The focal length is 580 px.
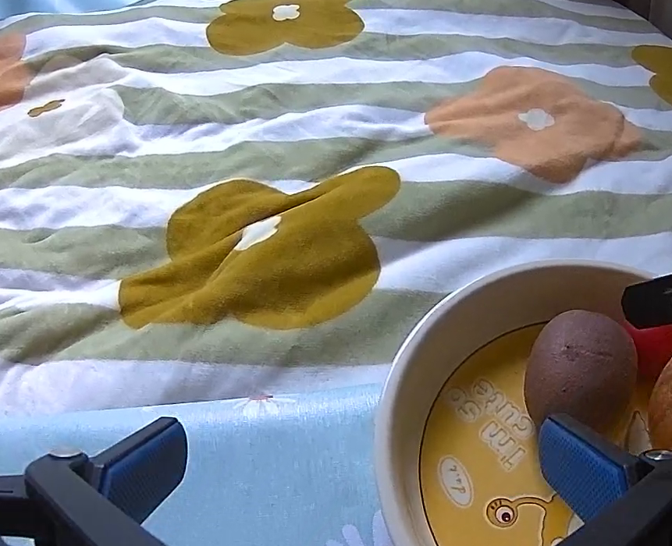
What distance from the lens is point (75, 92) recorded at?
2.702 feet

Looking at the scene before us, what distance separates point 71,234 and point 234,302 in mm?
249

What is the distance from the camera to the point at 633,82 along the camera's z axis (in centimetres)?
82.9

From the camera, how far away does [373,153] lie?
0.697m

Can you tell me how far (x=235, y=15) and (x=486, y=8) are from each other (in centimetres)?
45.2

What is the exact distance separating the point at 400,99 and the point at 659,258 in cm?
40.7

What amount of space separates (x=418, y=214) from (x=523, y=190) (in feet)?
0.445

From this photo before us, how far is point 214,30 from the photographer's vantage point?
0.920 m

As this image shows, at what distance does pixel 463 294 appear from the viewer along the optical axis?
0.847ft

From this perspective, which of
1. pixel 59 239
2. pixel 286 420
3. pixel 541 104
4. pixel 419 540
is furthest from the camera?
pixel 541 104

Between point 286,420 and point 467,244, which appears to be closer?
point 286,420

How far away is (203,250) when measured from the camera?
1.935 ft

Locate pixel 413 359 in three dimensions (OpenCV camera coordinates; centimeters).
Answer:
(3.2, 3.6, 23.9)

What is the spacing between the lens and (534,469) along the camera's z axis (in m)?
0.230

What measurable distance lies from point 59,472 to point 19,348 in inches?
19.33

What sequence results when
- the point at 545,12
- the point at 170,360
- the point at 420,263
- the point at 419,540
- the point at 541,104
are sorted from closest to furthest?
the point at 419,540, the point at 170,360, the point at 420,263, the point at 541,104, the point at 545,12

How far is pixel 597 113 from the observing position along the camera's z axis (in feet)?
2.433

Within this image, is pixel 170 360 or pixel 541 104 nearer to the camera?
pixel 170 360

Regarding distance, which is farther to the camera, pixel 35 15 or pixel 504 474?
pixel 35 15

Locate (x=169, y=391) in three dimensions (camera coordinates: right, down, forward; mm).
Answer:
(-140, 98, 467)

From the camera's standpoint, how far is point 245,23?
93.0cm

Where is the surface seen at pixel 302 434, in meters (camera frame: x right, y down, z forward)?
(-0.015, 0.072, 0.253)

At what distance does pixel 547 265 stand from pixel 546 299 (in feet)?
0.057
